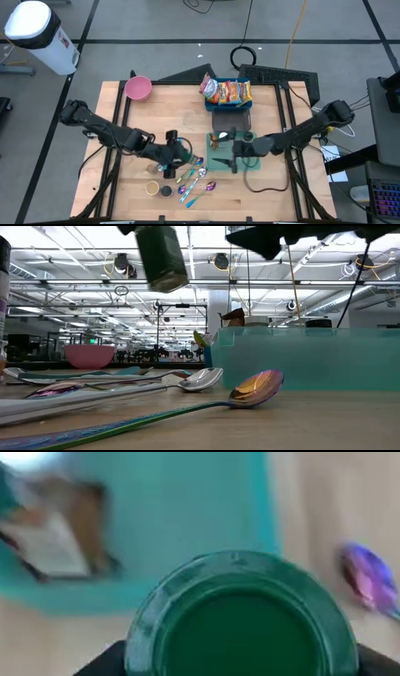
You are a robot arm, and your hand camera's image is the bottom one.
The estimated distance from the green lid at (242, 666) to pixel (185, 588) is 17 mm.
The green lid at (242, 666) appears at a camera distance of 81 mm.
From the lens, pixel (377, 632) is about 316 mm away.
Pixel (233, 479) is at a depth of 379 mm.
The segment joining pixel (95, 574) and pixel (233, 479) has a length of 150 mm.
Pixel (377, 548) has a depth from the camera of 345 mm.
